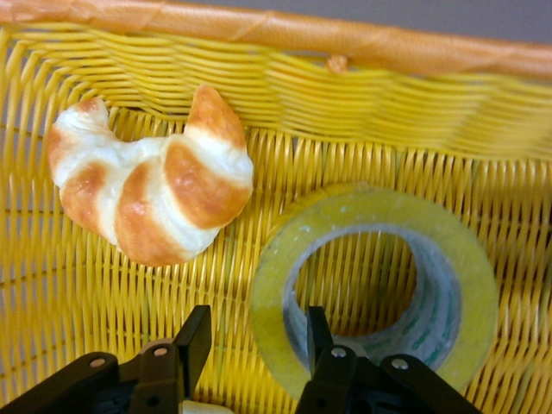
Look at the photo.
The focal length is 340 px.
the croissant near (151, 195) depth from viewpoint - 0.15m.
camera depth of point (269, 35) - 0.13m.
the tape near (465, 285) camera depth - 0.15m.
camera range gap point (505, 235) over point (299, 214) - 0.04m.
distance between point (269, 35) and point (299, 214) - 0.07m.
nearer of point (489, 79) and point (381, 140) - Point (489, 79).
Distance (the tape near (465, 285), the croissant near (151, 195)) - 0.15m.
point (137, 64) observed depth - 0.15m.
